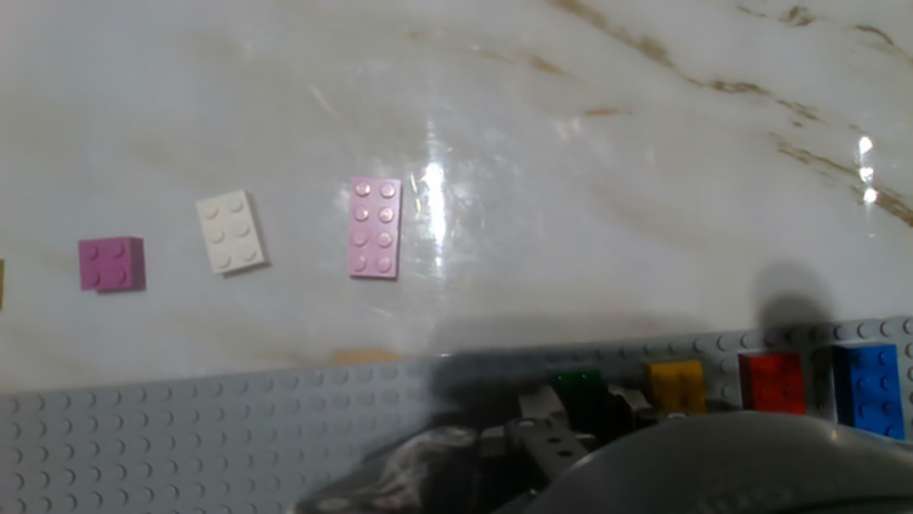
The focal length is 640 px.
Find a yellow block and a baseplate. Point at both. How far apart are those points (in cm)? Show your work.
Yellow block: at (674, 377), depth ~ 20.8 cm
Baseplate: at (220, 443), depth ~ 20.7 cm
Difference in the image plane ~ 14.7 cm
Depth difference = 20.8 - 20.7 = 0.1 cm
Distance = sqrt(difference in the image plane**2 + depth difference**2) = sqrt(14.7**2 + 0.1**2) = 14.7 cm
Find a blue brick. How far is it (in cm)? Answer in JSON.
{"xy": [866, 380], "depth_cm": 21.0}
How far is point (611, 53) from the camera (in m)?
0.221
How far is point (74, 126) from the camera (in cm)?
21.3
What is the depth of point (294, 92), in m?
0.216
